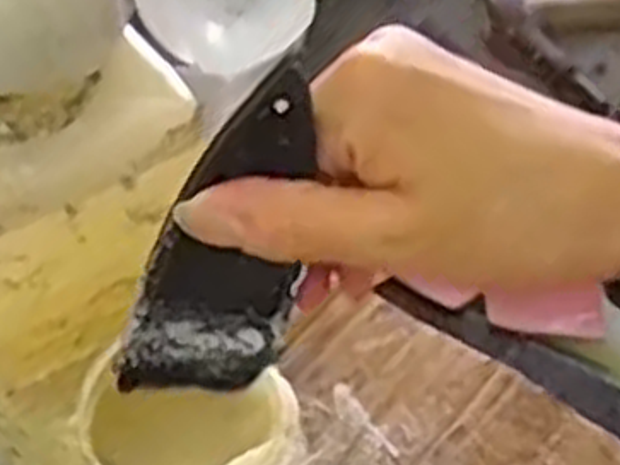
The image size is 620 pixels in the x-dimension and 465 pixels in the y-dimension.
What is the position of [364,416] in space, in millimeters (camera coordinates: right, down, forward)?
(20, 68, 461)

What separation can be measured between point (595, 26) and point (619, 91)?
3.4 centimetres

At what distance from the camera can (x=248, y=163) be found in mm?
325

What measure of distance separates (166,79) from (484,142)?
0.468 ft

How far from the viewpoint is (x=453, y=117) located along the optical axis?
1.015ft

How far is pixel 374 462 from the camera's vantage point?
447mm

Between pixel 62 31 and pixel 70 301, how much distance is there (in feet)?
0.298

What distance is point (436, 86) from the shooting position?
311mm

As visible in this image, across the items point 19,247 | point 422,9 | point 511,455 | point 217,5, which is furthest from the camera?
point 422,9

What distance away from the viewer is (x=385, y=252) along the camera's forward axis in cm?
31.6

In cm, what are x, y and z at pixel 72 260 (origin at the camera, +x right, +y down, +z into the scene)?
(-7.9, 0.9, 40.9)

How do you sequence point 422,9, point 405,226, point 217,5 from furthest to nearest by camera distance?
1. point 422,9
2. point 217,5
3. point 405,226

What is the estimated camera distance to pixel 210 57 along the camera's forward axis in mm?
527

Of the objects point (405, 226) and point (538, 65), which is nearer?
point (405, 226)

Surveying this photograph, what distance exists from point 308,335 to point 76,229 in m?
0.116

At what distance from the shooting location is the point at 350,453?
451 millimetres

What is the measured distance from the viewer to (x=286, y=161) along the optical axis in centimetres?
32.4

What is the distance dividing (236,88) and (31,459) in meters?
0.181

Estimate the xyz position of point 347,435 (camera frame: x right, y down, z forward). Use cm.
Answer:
(1.4, 7.4, 45.6)

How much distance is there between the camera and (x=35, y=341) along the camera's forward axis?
42.4cm

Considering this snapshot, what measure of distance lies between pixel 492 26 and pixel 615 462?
0.762 feet

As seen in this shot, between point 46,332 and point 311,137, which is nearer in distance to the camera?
point 311,137
